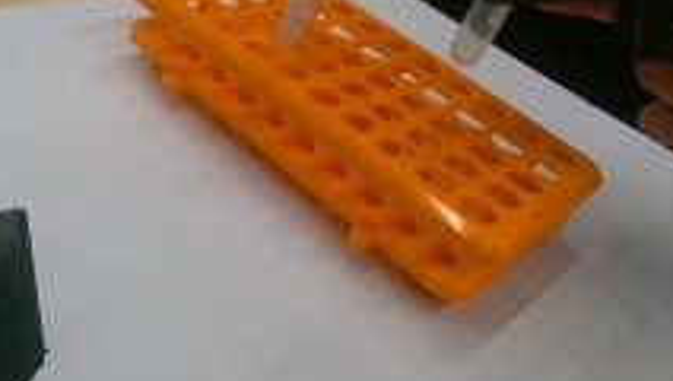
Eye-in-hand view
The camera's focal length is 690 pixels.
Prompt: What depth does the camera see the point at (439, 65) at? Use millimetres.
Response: 396 millimetres

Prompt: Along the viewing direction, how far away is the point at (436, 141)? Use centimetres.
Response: 32.8 centimetres

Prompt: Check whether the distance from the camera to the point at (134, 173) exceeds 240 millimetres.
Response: Yep

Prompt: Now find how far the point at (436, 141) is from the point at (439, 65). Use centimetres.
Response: 8.4 centimetres

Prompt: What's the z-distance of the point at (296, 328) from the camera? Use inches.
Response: 10.8 inches

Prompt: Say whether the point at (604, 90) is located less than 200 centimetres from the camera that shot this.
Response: Yep

